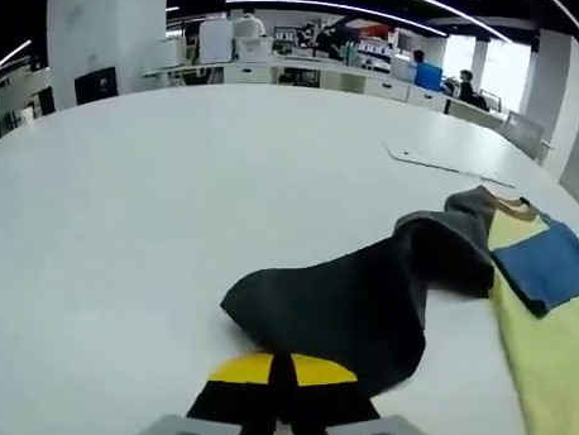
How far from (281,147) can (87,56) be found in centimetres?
253.3

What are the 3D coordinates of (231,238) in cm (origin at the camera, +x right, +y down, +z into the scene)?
(-4.9, 1.7, 22.2)

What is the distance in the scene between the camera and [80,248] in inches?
7.73

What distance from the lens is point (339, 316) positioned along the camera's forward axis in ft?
0.454

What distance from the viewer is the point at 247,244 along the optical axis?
218 millimetres

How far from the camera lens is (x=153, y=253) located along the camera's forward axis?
200mm

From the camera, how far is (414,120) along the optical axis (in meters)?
0.668

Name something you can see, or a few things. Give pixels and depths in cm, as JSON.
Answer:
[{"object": "dark sleeve", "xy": [349, 306], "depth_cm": 14.4}, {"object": "white counter", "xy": [77, 224], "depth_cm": 22.6}]

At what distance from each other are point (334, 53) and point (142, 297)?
5804 millimetres

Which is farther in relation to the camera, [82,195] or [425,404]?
[82,195]

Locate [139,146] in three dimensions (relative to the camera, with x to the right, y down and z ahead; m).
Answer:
(-0.264, -0.134, 0.411)

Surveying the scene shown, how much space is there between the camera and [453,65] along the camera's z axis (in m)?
4.506

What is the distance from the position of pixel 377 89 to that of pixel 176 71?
172.6 cm

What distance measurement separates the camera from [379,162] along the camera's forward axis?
1.273ft

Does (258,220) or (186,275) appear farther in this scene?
(258,220)

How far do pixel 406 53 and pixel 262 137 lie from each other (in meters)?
5.619

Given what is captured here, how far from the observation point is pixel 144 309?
156 millimetres

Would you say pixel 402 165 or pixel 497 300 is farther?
pixel 402 165
